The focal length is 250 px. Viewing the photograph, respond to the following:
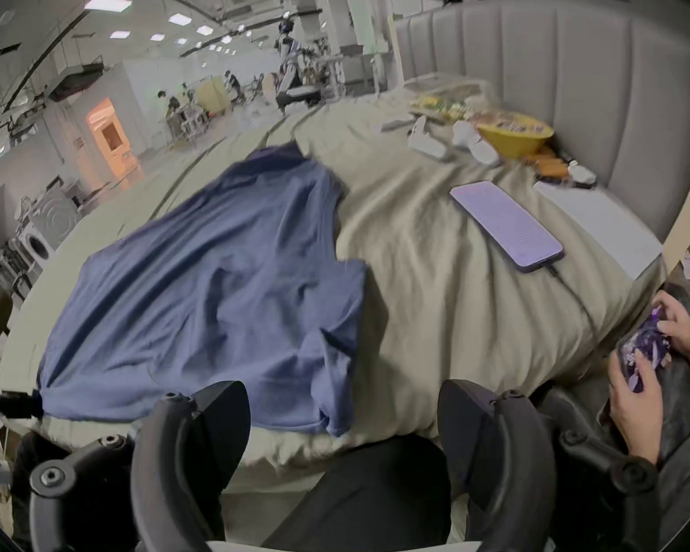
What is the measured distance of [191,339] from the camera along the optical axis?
0.225 m

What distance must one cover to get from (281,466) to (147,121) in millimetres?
7597

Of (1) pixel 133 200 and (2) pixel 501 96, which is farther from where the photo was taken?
(1) pixel 133 200

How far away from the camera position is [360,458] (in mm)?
147

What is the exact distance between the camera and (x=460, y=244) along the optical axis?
25.3cm

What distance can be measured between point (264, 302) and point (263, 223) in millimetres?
145

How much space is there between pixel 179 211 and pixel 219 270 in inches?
9.71

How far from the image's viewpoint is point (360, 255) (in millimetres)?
268

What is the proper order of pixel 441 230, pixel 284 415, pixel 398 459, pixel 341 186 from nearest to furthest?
pixel 398 459 < pixel 284 415 < pixel 441 230 < pixel 341 186

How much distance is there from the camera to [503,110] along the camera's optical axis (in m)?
0.417

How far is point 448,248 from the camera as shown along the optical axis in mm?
251

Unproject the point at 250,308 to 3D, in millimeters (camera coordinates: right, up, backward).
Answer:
(-94, -33, -240)

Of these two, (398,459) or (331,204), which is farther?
(331,204)

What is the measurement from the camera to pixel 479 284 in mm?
214

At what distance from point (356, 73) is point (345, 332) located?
5.294 meters

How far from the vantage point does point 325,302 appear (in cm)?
22.8

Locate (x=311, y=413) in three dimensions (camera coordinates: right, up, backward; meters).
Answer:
(-0.024, -0.099, -0.163)

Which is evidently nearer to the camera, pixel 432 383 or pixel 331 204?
pixel 432 383

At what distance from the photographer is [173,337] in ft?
0.762

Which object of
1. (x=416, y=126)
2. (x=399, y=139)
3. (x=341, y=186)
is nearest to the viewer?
(x=341, y=186)

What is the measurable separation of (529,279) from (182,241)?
473mm

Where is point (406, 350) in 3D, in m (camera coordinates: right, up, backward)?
(0.049, -0.059, -0.189)

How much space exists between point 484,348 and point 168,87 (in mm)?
7609
